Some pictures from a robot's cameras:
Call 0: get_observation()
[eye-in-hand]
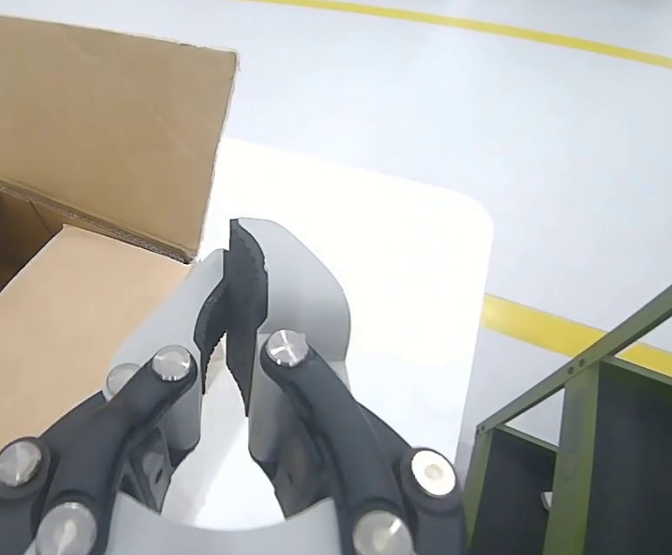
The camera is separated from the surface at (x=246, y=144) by 539 mm.
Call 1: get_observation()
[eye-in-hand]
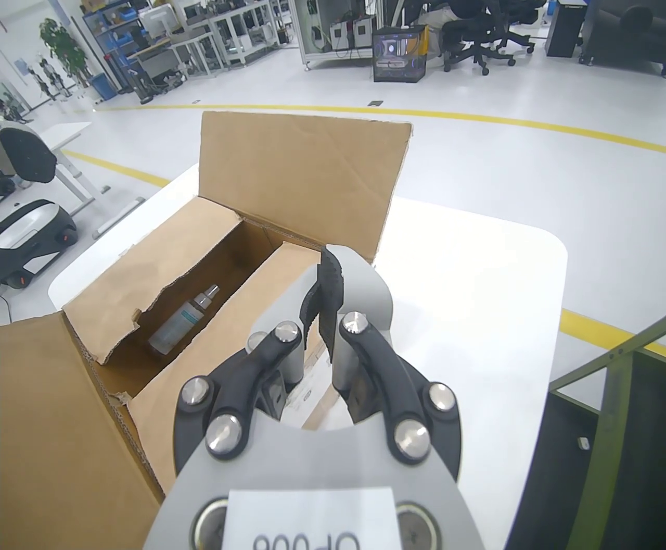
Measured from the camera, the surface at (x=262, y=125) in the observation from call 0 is 1503 mm away.
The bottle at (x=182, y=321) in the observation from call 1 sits 404 mm from the camera.
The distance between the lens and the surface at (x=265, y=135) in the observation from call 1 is 282 mm.
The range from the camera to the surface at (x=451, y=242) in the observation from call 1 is 419 mm.
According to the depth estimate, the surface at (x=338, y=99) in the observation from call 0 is 1616 mm from the camera.
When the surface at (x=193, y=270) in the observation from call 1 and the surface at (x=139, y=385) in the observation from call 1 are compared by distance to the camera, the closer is the surface at (x=139, y=385) in the observation from call 1.
